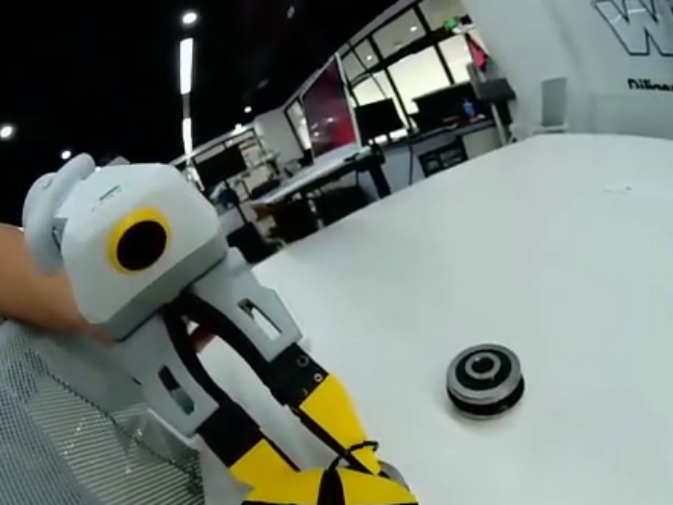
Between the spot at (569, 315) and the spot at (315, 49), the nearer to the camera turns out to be the spot at (569, 315).
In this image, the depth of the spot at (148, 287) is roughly 122 millimetres.
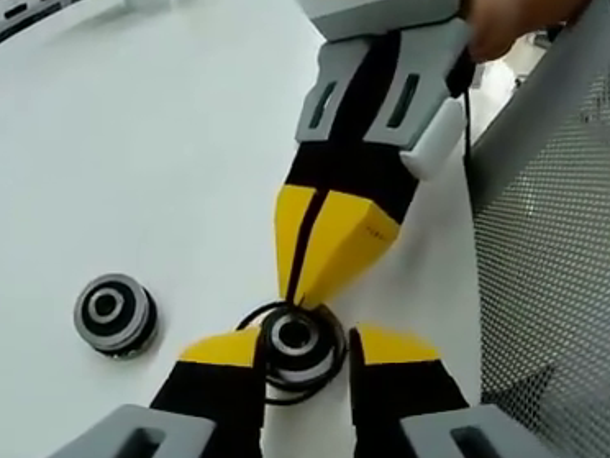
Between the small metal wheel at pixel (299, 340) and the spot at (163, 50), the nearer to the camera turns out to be the small metal wheel at pixel (299, 340).
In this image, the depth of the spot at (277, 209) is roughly 149 millimetres.
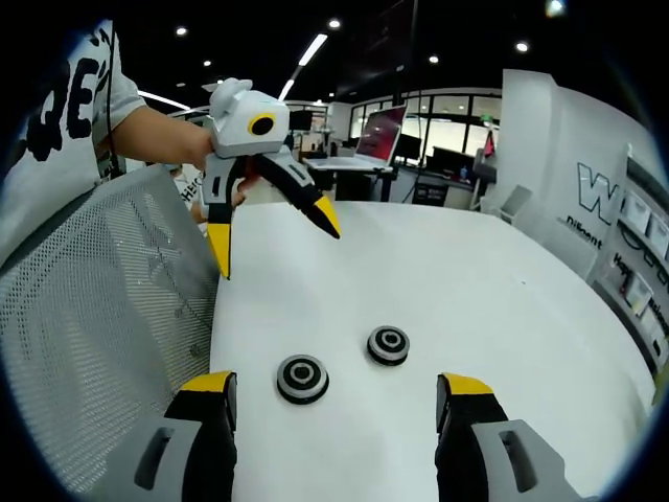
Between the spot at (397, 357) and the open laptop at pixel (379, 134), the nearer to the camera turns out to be the spot at (397, 357).
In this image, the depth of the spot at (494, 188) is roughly 1931 millimetres.
